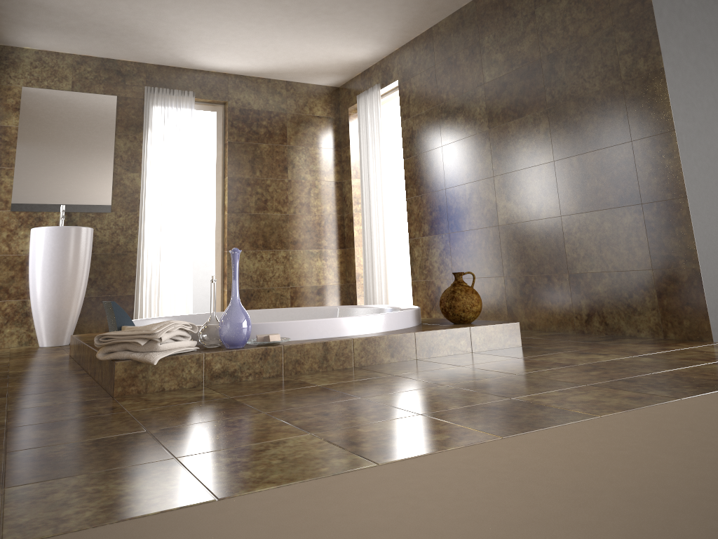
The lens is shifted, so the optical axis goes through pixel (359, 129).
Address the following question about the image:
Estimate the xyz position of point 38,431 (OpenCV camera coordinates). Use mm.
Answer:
(-902, 848, 1707)

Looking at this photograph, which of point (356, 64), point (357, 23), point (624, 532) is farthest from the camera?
point (356, 64)

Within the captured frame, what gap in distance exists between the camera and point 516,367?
246cm

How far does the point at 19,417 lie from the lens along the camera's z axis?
6.32 ft

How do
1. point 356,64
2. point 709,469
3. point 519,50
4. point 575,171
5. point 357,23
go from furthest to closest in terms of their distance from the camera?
point 356,64
point 357,23
point 519,50
point 575,171
point 709,469

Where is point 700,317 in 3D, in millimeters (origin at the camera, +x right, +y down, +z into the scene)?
(1710, 937, 3031)

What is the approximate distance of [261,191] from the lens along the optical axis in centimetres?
607

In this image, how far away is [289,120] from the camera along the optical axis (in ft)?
21.0

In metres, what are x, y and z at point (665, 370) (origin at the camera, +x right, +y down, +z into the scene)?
(1.12, 0.88, 2.22)

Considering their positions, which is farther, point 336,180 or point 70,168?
point 336,180

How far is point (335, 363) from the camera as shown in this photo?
2653 mm

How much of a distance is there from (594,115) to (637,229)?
0.73m

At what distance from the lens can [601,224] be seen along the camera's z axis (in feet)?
11.8

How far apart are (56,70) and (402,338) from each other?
164 inches

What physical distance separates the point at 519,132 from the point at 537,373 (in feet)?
7.26

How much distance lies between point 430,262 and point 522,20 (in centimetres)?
210

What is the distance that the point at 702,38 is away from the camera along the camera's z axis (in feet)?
11.7

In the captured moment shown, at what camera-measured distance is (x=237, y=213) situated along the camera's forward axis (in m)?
5.89

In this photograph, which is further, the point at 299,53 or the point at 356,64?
the point at 356,64

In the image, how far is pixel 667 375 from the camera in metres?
2.11

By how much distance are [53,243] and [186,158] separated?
56.3 inches

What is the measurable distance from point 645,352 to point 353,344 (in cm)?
131

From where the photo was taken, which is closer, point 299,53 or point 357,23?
point 357,23
